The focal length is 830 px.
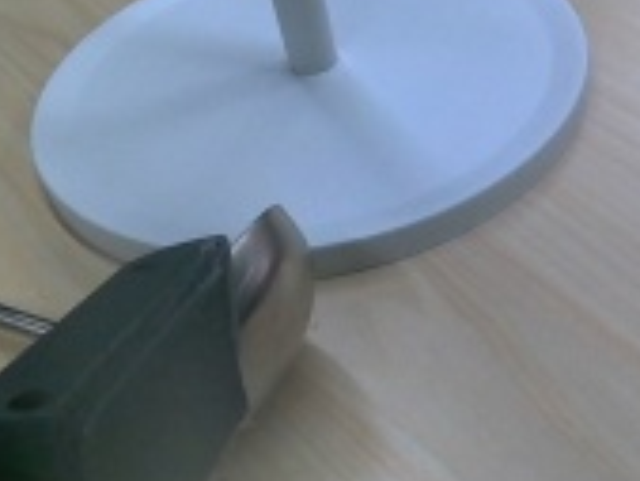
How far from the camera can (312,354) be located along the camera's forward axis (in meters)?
0.233

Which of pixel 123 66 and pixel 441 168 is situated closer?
pixel 441 168

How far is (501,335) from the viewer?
223 mm

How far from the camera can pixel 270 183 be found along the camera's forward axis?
275 millimetres

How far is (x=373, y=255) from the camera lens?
24.9 cm

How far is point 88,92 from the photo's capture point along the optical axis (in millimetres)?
334

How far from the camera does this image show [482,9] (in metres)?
0.326

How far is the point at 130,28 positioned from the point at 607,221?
22.0 cm

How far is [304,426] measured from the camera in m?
0.217

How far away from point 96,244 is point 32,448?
8.61 inches

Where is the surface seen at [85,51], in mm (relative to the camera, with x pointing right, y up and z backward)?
(-92, 77, -356)

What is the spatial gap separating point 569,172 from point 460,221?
0.044 m

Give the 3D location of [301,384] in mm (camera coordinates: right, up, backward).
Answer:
(-4, -38, -226)

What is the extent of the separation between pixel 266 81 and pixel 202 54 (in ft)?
0.120

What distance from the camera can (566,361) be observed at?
0.694 feet

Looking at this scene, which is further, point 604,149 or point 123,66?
point 123,66

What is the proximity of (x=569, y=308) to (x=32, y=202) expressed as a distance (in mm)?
190

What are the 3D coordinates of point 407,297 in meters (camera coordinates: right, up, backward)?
(0.026, -0.017, -0.241)

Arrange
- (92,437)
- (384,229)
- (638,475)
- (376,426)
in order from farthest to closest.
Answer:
(384,229) > (376,426) > (638,475) > (92,437)

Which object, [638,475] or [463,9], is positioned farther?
[463,9]

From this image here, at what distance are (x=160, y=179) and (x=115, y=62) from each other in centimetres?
8.3

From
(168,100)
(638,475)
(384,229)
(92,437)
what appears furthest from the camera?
(168,100)

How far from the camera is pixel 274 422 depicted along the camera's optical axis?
22.0 cm
